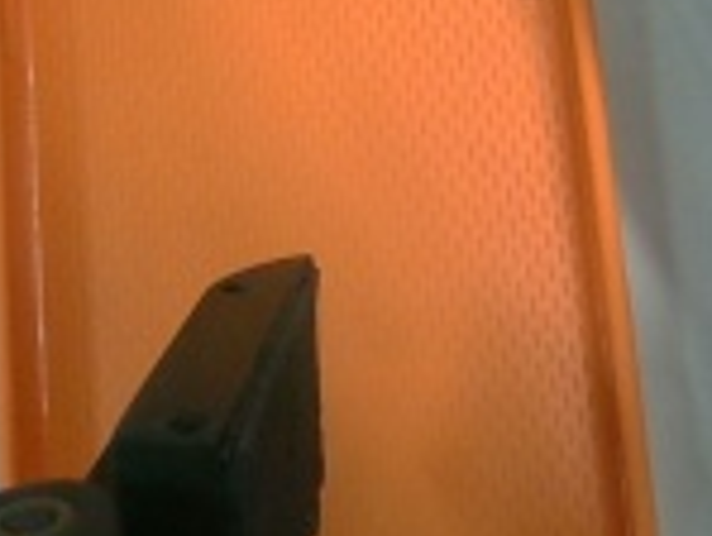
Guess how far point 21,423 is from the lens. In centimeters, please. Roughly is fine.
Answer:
13
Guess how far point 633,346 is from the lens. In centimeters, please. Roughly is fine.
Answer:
12
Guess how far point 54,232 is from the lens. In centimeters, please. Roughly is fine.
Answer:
14
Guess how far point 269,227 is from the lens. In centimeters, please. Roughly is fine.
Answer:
13
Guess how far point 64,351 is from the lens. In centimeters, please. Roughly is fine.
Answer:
14
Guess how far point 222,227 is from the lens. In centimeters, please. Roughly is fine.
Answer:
14
